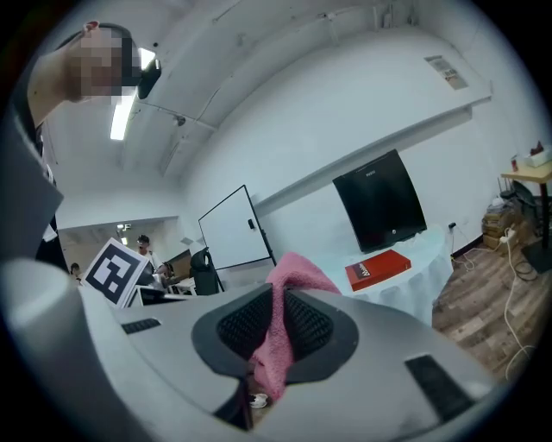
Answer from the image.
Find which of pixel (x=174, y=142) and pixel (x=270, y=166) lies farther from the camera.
Pixel (x=174, y=142).
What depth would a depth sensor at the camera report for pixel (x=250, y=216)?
4.7 feet.
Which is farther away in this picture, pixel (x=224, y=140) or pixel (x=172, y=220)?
Pixel (x=172, y=220).
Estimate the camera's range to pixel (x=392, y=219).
1.8 feet.
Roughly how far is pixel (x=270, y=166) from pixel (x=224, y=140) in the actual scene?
3.3 feet.
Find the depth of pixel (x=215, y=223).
5.8 feet.
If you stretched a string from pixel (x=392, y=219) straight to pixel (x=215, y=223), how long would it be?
6.2 feet.
